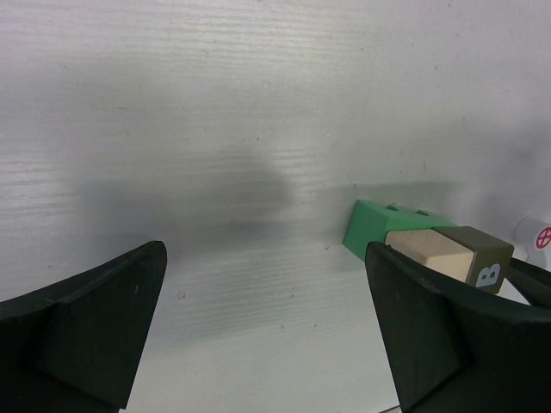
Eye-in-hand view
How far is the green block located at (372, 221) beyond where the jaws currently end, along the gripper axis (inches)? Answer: Approximately 1.3 inches
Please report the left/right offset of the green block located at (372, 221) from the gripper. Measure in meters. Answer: Right by 0.057 meters
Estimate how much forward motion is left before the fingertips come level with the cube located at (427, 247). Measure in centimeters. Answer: Approximately 0.8 centimeters
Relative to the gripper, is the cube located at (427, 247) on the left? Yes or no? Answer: No
